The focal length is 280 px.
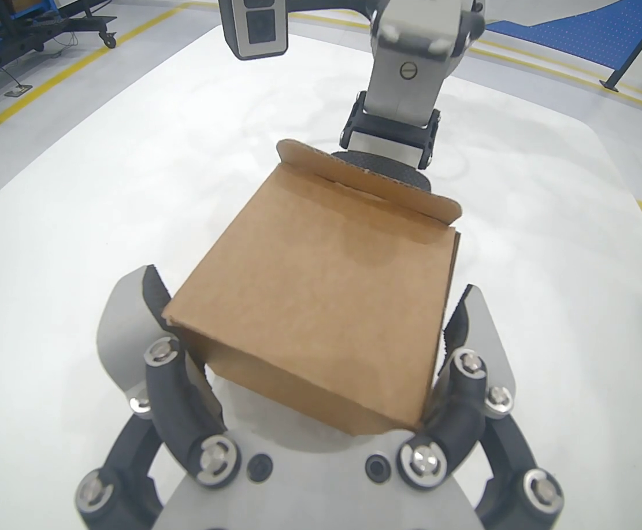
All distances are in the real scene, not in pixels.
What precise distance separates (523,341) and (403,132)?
15.7 centimetres

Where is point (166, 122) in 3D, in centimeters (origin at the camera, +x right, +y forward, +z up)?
(-14.9, 26.5, 13.8)

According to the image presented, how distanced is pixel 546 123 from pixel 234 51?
43.0cm

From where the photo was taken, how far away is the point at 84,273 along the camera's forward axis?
168 millimetres

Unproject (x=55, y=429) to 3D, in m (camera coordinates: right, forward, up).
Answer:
(-0.127, 0.120, -0.078)

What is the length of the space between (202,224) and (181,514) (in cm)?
18.1

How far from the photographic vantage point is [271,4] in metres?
0.15

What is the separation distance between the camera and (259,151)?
25.7 centimetres

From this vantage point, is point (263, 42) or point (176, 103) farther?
point (176, 103)

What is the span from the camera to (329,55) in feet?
1.30

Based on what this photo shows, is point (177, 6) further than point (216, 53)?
Yes

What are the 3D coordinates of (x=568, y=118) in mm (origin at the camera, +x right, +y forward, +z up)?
(376, 397, 222)

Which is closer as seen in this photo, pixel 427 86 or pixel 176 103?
pixel 427 86

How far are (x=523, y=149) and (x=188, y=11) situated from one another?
10.131ft

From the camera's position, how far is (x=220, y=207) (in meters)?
0.21

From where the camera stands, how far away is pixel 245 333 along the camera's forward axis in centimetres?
7.9

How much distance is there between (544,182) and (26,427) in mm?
455

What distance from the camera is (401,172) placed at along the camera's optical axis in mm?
160

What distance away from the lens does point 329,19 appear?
232.2 cm

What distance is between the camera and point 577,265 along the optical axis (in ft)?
0.75

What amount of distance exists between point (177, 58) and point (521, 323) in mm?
465

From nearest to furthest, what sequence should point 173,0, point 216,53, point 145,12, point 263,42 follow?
point 263,42 → point 216,53 → point 145,12 → point 173,0

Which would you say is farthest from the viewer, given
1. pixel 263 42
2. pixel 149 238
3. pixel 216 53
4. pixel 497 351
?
pixel 216 53
